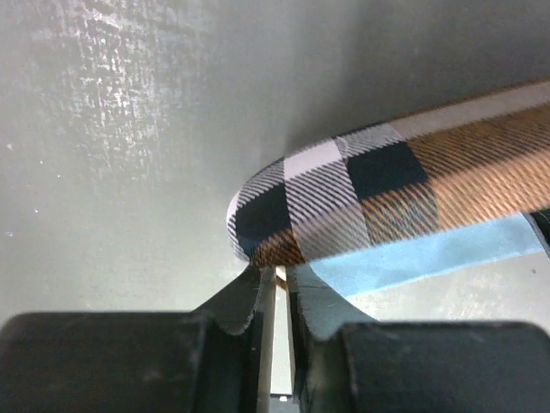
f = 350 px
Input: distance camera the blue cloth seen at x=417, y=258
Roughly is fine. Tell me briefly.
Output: 6 inches from the camera.
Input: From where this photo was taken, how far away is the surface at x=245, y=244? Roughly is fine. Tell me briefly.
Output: It's about 4 inches away.
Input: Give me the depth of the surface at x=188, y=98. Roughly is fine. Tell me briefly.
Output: Depth: 6 inches.
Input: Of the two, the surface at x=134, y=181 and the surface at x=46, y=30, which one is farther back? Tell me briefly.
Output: The surface at x=134, y=181 is deeper.
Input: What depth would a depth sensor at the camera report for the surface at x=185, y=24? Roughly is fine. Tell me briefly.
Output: Close to 5 inches.
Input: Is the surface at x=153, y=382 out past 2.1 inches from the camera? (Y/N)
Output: N
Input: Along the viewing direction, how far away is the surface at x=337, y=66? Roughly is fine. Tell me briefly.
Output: The camera is 5 inches from the surface at x=337, y=66.
